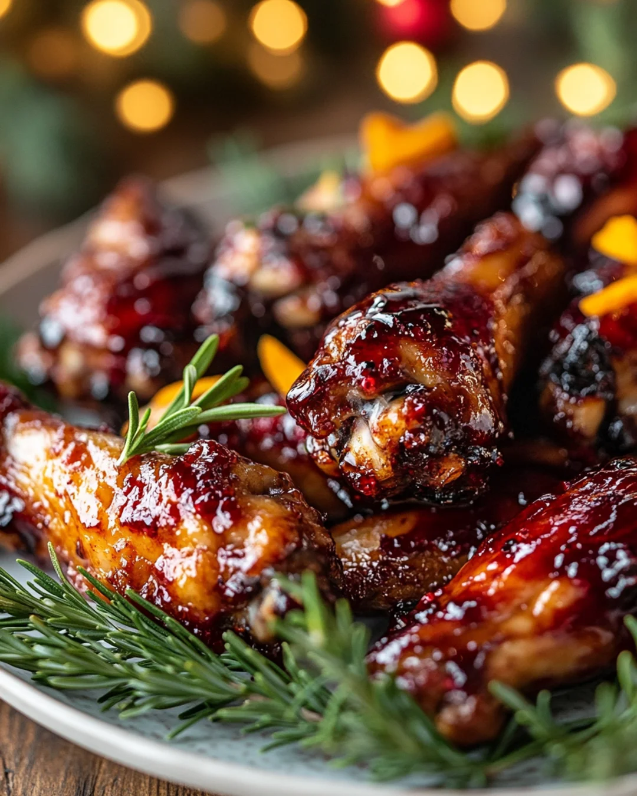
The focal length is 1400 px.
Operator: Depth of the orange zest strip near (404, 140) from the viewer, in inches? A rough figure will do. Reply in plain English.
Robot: The orange zest strip near (404, 140) sits about 15 in away.
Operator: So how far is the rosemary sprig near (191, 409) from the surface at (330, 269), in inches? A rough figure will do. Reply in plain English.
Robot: I get 3 in.
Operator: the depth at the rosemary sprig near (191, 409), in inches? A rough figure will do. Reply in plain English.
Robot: Depth: 11 in.
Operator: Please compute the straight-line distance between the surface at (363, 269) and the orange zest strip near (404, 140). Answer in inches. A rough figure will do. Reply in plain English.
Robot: Roughly 2 in in a straight line.
